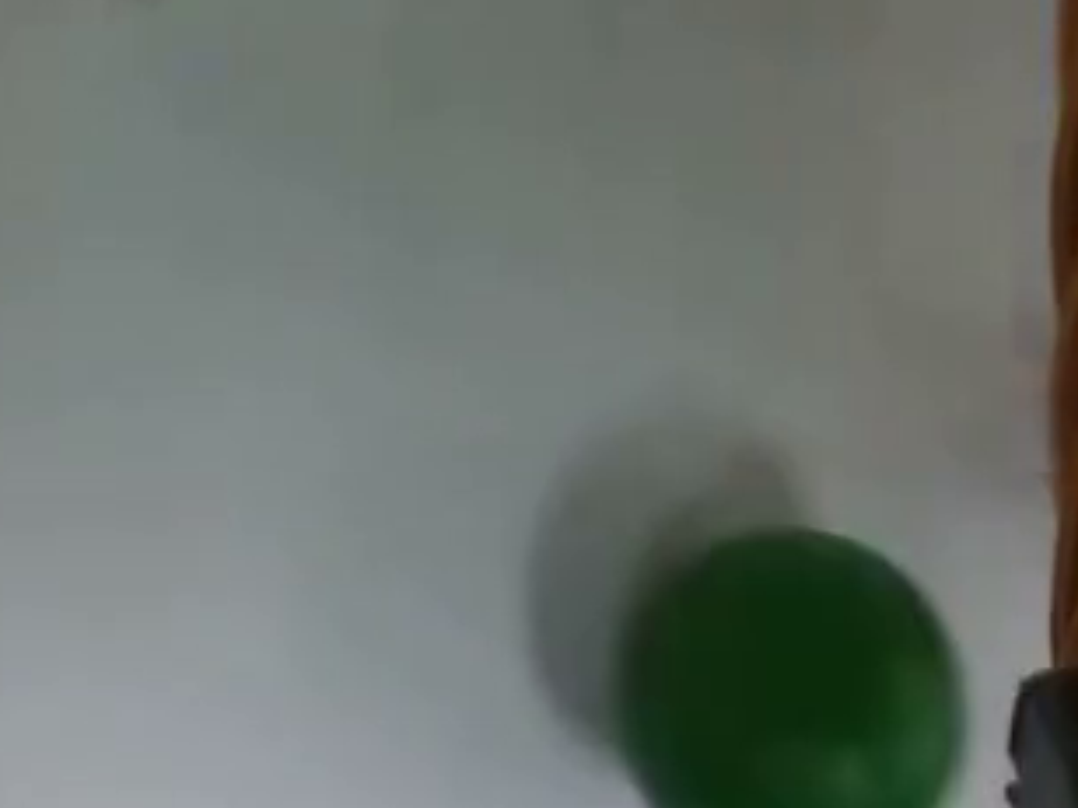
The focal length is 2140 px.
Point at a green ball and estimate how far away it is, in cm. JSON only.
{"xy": [789, 708], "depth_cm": 25.2}
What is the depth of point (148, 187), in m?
0.25
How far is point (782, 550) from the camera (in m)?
0.27
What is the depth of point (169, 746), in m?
0.26
